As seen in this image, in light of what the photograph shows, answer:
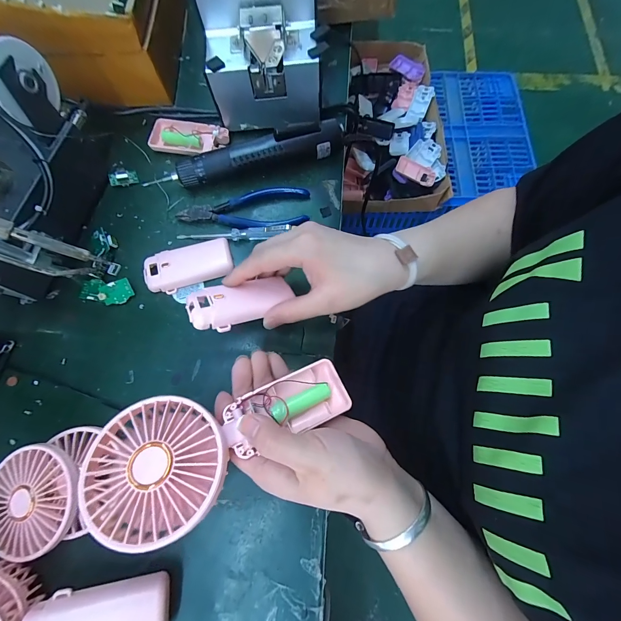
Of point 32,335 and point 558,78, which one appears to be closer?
point 32,335

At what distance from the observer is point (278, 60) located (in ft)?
1.057

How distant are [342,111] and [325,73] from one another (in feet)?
0.256

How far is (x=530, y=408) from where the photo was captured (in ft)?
0.657

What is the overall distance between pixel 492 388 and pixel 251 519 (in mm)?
232

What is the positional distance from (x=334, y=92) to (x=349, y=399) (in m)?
0.430

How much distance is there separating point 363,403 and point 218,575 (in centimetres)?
20.8

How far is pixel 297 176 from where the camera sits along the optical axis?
14.88 inches

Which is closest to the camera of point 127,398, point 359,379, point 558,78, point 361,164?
point 127,398

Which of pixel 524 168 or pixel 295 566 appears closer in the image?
pixel 295 566

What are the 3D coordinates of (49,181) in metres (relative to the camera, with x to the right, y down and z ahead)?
(-0.251, -0.124, 0.292)

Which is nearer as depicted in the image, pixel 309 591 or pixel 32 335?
pixel 309 591

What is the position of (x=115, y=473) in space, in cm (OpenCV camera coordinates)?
(-12.4, 10.3, 19.3)

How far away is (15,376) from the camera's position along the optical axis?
0.306 metres

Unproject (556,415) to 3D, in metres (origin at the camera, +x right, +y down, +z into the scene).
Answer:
(0.149, 0.064, 0.185)

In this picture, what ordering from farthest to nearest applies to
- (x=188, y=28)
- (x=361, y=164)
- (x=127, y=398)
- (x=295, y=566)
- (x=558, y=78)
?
(x=558, y=78), (x=361, y=164), (x=188, y=28), (x=127, y=398), (x=295, y=566)

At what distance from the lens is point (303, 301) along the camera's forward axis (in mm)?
260

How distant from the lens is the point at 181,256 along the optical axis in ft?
1.083

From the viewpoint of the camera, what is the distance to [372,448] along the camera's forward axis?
228 mm

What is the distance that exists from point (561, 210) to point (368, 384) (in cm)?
24.7

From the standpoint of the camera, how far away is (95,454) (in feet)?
0.651

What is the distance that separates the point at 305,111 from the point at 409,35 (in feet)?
5.483

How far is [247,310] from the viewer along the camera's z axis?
0.268m
